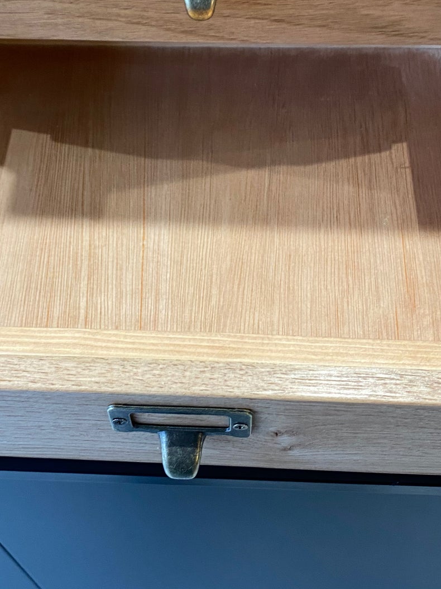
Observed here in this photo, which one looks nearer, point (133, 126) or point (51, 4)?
point (51, 4)

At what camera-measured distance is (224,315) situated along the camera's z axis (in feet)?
2.09

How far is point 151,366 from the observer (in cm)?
47

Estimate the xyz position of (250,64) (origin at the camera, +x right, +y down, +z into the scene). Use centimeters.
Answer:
(3, -20, 76)

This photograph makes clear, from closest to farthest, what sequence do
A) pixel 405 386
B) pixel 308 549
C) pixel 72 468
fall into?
pixel 405 386, pixel 72 468, pixel 308 549

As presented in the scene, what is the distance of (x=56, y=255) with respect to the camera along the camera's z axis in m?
0.66

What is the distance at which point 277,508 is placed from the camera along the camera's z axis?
2.01 ft

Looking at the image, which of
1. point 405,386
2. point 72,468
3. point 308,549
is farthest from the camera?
point 308,549

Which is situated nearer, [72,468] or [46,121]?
[72,468]

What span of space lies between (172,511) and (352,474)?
0.14 meters

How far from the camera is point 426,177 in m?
0.69

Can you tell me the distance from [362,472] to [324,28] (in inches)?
11.0

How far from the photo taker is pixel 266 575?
729 millimetres

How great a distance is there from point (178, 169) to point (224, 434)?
0.89 ft

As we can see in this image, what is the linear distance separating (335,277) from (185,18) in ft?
0.72

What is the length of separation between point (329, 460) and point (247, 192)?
0.24 metres

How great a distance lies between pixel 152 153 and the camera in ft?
2.34

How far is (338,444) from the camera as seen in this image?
505mm

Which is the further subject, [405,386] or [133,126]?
[133,126]

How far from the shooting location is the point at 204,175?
702 millimetres

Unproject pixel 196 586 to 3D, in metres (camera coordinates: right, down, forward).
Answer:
(-0.02, 0.24, 0.76)

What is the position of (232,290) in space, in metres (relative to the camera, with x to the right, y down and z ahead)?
(0.01, 0.00, 0.65)

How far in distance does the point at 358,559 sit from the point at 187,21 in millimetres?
414
